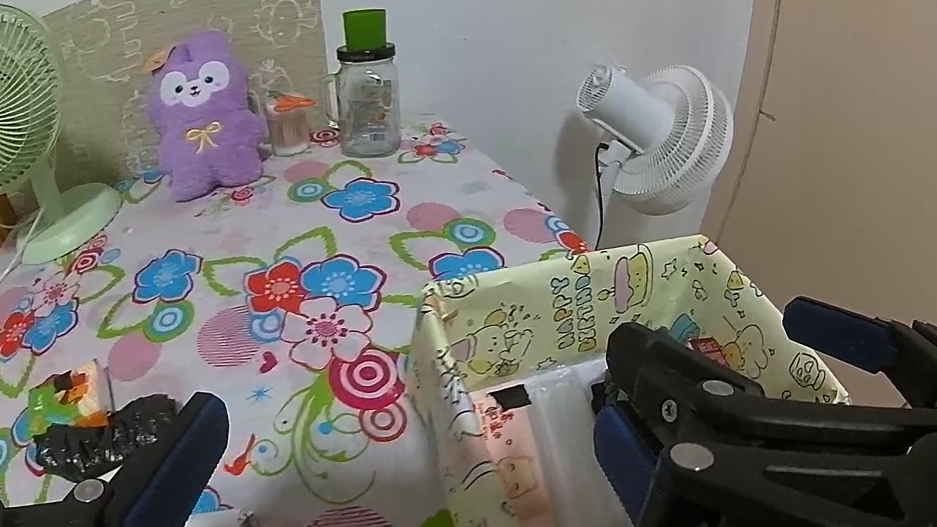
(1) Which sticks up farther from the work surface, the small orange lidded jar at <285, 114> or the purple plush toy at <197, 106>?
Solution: purple plush toy
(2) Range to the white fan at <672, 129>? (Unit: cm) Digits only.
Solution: 62.7
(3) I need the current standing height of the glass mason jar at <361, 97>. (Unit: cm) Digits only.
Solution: 12.8
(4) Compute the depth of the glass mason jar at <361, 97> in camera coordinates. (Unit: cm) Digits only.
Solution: 51.0
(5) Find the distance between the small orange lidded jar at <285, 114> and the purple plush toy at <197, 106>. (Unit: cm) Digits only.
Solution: 12.0
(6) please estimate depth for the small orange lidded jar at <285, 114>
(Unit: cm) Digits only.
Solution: 54.1
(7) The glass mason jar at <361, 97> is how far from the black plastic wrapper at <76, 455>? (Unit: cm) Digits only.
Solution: 47.1
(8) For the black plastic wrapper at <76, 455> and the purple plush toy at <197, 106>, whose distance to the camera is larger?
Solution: purple plush toy
